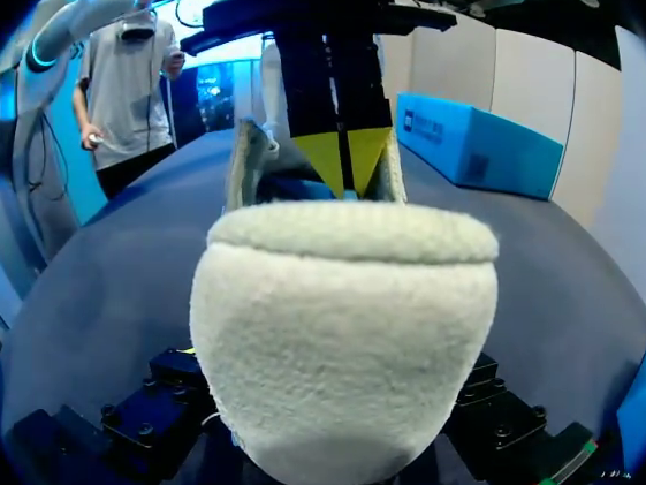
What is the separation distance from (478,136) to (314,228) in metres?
0.403

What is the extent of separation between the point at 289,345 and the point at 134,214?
1.204 ft

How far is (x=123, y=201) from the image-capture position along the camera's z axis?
324mm

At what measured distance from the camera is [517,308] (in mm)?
153

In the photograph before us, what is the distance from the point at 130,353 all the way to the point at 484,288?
19.7 centimetres

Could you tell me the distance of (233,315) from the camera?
0.043 meters

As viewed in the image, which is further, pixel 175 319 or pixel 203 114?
pixel 203 114

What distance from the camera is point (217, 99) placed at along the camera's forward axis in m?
1.703

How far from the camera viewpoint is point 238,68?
1494 millimetres

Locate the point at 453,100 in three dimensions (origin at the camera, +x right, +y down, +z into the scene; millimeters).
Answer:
(1095, -1213, 1584)

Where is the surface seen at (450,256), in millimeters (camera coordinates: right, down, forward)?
(25, 3, 43)

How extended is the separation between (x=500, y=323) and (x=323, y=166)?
0.172 metres

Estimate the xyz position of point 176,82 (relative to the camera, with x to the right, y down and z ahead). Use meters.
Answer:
(-1.083, -1.198, 1.262)

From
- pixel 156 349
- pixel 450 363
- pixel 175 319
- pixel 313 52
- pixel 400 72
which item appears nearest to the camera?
pixel 450 363

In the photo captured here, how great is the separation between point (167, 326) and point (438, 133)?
502 mm

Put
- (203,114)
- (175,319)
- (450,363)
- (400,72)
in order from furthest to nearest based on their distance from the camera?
(203,114), (400,72), (175,319), (450,363)

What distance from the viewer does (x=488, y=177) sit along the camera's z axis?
351mm

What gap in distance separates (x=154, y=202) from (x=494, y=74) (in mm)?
2584

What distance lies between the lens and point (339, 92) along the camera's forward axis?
8.8 centimetres

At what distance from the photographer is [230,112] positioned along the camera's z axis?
1.812 m

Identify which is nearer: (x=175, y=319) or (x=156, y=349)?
(x=156, y=349)

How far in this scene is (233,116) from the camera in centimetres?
184.3
